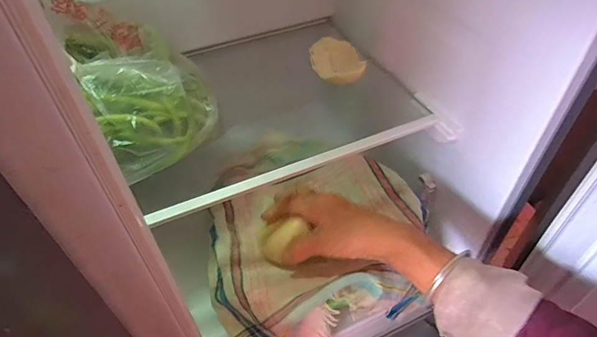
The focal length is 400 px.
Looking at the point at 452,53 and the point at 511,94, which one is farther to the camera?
the point at 452,53

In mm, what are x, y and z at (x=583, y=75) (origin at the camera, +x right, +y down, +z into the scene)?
(209, -68, 295)

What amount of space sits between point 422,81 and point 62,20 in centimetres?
38.1

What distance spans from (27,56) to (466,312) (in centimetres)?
33.0

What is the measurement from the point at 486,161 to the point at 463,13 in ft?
0.47

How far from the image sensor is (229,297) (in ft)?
1.36

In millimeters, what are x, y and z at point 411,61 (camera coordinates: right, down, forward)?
(128, -121, 457)

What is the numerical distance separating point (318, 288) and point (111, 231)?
0.779ft

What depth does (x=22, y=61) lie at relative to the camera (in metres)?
0.14

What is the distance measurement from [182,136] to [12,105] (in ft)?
0.75

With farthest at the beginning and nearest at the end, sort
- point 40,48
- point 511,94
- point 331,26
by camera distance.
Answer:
point 331,26, point 511,94, point 40,48

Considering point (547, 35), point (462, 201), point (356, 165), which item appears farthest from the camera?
point (356, 165)

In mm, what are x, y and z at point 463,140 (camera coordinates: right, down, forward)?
(171, -28, 416)

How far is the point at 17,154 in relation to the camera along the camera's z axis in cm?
15.3

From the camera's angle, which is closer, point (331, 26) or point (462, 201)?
point (462, 201)

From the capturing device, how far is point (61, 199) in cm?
17.7

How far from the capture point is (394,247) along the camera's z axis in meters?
0.35

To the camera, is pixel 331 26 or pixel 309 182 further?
pixel 331 26

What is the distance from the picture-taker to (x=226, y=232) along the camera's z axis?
1.472ft

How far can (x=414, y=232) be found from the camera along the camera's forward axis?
14.18 inches

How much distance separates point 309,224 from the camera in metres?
0.40

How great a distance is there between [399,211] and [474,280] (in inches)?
5.93

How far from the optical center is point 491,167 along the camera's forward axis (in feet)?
1.32
